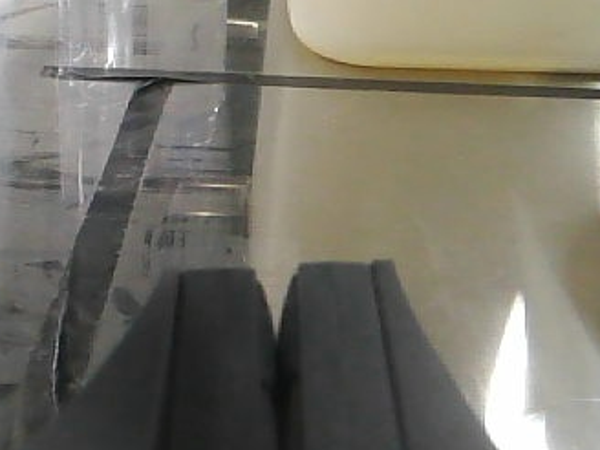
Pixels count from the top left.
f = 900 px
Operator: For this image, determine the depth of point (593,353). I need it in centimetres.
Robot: 28.1 centimetres
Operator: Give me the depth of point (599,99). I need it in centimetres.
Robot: 45.9 centimetres
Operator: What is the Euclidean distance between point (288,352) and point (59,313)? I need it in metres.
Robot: 0.199 metres
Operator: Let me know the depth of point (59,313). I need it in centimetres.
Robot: 28.1 centimetres
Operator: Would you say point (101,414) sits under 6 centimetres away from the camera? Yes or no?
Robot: no
